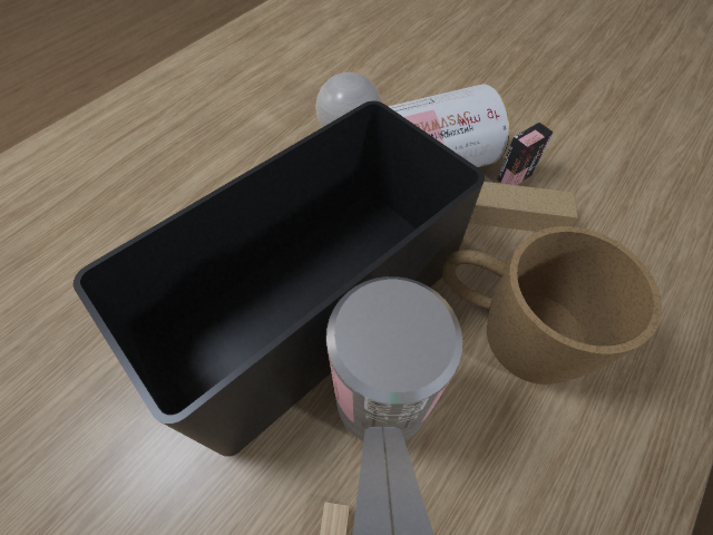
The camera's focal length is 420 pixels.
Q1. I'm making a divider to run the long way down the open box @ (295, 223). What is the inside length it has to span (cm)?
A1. 23.2 cm.

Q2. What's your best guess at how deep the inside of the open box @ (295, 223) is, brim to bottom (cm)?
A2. 10.1 cm.

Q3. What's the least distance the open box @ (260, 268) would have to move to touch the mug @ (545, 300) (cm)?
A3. 0.6 cm.

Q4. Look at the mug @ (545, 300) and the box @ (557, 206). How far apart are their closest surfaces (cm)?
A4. 6.3 cm.

